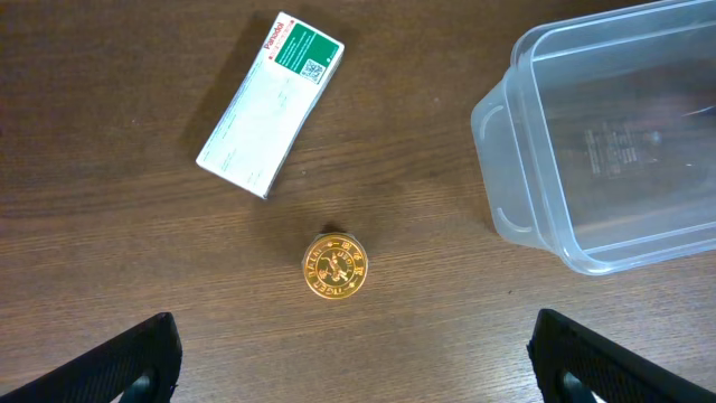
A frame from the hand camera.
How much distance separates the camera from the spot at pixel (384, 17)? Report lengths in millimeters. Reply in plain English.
About 286mm.

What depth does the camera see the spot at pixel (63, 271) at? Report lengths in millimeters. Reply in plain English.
Roughly 255mm.

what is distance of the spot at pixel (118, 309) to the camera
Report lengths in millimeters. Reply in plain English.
256mm or so.

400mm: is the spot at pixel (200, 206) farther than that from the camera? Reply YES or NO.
NO

